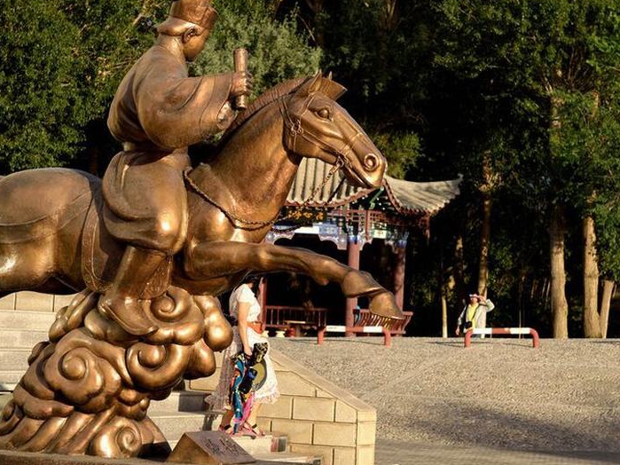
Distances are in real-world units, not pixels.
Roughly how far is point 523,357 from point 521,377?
1.72m

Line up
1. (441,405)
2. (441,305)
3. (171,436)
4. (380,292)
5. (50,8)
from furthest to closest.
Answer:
(441,305)
(50,8)
(441,405)
(171,436)
(380,292)

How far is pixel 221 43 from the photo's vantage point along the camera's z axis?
35.3m

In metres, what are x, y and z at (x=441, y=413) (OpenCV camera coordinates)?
(1.96, 2.71, 20.90)

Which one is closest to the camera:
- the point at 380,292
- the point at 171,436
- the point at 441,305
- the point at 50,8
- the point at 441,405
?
the point at 380,292

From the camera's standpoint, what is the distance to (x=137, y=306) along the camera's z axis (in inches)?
254

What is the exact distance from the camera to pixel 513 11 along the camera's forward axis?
33.7 meters

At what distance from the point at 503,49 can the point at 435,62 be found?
1943 mm

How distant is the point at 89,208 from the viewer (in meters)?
6.61

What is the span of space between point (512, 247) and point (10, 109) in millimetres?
15969

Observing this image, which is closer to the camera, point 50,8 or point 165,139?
point 165,139

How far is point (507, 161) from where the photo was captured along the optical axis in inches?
1425

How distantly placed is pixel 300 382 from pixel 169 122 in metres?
7.96

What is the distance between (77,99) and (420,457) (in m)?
16.0

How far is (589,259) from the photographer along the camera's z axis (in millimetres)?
35332

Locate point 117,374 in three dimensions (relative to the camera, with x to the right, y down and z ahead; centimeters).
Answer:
(-89, 66, 648)

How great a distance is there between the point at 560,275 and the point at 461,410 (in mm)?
14158

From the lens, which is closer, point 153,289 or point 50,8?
point 153,289

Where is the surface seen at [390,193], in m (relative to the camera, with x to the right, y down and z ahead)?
(1.83, -0.87, 31.57)

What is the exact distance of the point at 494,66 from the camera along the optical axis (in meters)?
34.5

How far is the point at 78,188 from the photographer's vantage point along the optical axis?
670 centimetres

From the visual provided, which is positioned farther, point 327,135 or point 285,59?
point 285,59

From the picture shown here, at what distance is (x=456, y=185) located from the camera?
114ft
